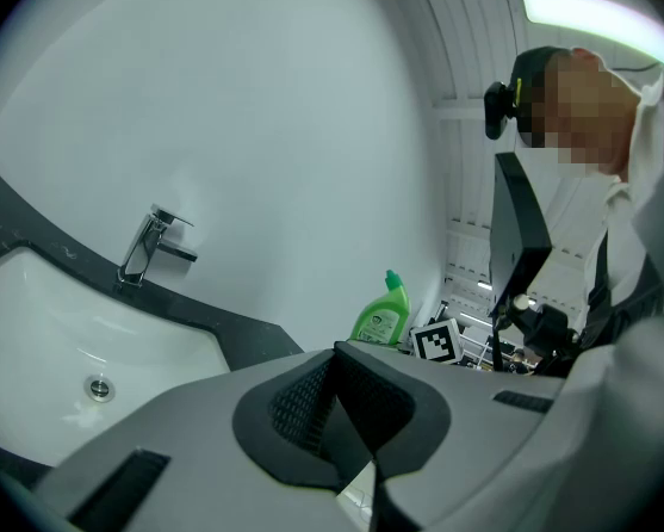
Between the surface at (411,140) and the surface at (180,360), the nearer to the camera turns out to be the surface at (180,360).
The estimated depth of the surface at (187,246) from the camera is 37.9 cm.
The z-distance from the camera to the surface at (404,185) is 105.5 cm.
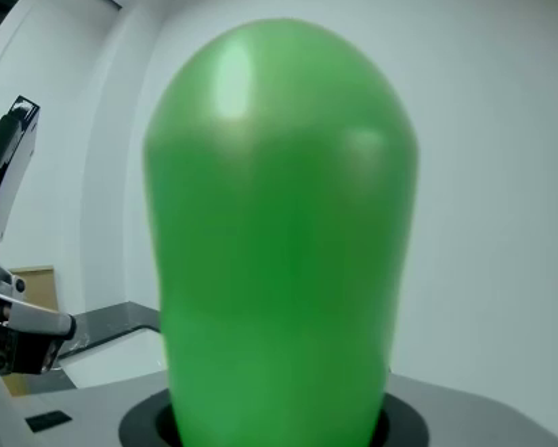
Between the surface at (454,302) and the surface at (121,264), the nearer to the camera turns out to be the surface at (454,302).
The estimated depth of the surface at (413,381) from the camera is 36.7 cm.
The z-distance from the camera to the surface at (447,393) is 30.6 cm.
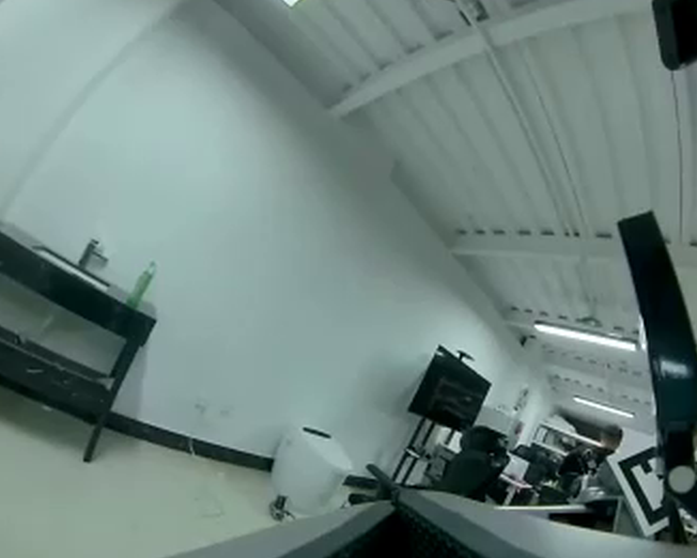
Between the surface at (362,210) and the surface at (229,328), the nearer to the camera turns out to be the surface at (229,328).
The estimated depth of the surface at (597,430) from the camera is 364.3 cm.
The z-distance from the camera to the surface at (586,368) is 388.7 cm.
